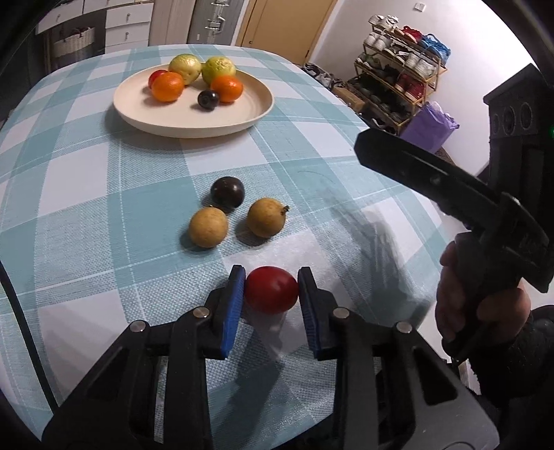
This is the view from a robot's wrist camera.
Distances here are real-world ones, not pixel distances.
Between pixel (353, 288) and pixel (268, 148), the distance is 16.0 cm.
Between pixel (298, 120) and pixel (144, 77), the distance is 23.1 cm.
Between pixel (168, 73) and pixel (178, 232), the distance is 19.6 cm.
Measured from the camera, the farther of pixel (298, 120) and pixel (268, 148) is pixel (298, 120).
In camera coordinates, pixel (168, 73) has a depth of 18.8 cm.
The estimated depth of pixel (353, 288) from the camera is 15.7 cm.
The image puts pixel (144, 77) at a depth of 20.6 cm.
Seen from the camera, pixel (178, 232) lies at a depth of 13.8 cm.
